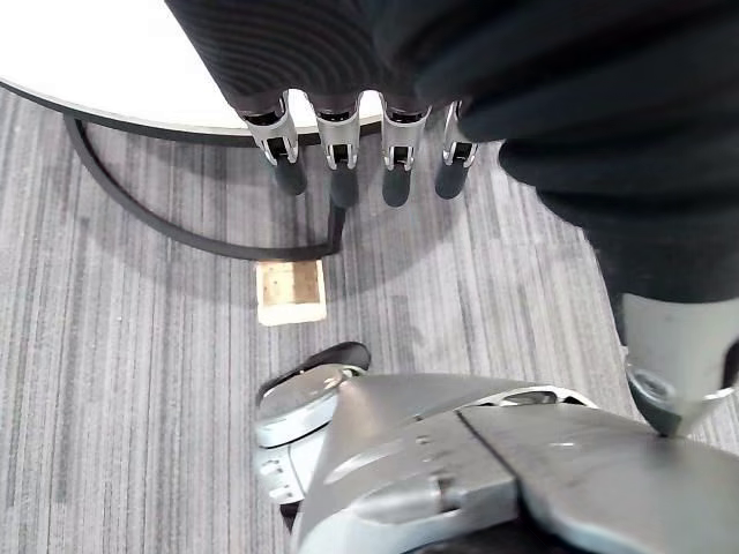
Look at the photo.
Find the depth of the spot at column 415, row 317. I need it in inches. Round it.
24 inches
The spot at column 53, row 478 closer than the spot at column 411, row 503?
no
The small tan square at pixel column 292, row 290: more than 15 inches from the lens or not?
yes
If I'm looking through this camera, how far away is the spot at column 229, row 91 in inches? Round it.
3 inches
